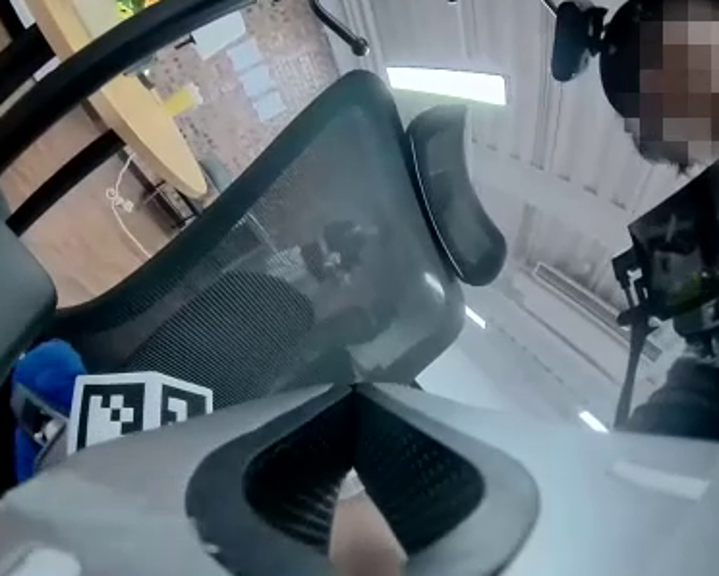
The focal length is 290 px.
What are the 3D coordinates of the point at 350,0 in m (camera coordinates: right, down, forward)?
(-0.047, -2.731, 1.980)

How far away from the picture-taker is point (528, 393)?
3.517 m

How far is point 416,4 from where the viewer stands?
1.809 metres

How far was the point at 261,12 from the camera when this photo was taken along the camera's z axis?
5.797 ft

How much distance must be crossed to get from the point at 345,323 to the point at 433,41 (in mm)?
2804

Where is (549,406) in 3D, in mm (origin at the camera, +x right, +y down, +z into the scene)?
(2383, 1571, 3339)

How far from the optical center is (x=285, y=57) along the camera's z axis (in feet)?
6.974

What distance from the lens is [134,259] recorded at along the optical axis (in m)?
1.433

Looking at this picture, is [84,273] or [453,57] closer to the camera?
[84,273]

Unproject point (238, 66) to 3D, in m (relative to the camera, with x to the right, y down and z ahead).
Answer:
(-1.050, -1.892, 1.945)

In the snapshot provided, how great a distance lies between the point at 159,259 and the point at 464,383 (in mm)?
4065

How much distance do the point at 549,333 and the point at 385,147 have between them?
11.186 ft

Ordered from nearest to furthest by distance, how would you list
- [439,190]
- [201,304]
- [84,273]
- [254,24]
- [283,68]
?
[201,304], [439,190], [84,273], [254,24], [283,68]

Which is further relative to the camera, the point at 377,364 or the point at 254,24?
the point at 254,24

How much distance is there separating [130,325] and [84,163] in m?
0.750

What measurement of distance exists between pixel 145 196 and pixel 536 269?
3537mm

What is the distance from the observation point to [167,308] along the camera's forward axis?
0.790 ft

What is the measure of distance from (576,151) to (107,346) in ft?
8.498

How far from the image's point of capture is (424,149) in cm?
36.7

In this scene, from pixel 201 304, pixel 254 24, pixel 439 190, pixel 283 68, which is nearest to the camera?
pixel 201 304

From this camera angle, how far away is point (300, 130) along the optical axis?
10.62 inches

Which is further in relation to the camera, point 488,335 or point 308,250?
point 488,335

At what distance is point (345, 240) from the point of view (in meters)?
0.350
